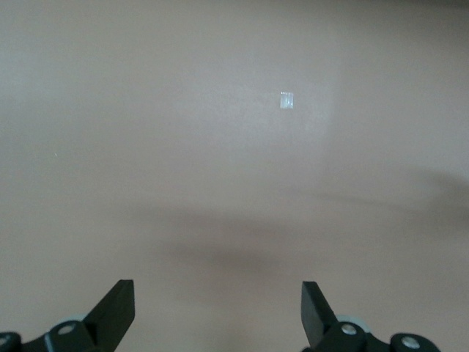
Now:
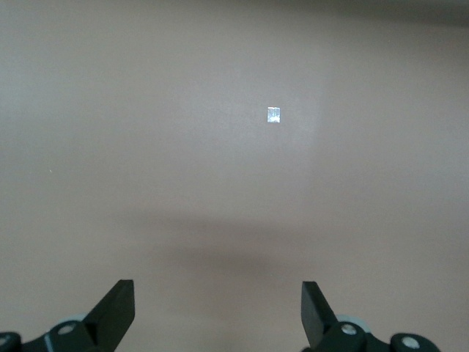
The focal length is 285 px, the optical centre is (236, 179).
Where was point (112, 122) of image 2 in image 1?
[119, 106]
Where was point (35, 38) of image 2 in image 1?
[40, 16]
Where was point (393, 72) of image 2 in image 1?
[412, 57]
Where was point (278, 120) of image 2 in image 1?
[291, 106]
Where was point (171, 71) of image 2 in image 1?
[181, 53]
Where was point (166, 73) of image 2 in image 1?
[176, 55]
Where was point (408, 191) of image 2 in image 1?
[423, 182]
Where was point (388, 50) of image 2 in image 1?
[408, 34]
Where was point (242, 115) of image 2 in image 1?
[254, 100]
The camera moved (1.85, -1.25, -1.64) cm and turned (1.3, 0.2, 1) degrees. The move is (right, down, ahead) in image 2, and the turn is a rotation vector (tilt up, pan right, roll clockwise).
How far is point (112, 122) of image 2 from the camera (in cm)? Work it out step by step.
Match in image 1: (119, 106)
Lens distortion: small
Without the rotation = (119, 106) rotated by (-1.3, -0.2, -1) degrees = (117, 115)
Shift in y = 115 - 122 = -7 px, too small to triangulate
Depth ≈ 57.7 cm
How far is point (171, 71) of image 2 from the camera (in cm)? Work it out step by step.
Match in image 1: (181, 53)
Lens distortion: small
Without the rotation = (181, 53) rotated by (-1.3, -0.2, -1) degrees = (178, 62)
Shift in y = 62 - 71 = -9 px, too small to triangulate
Depth ≈ 56.8 cm
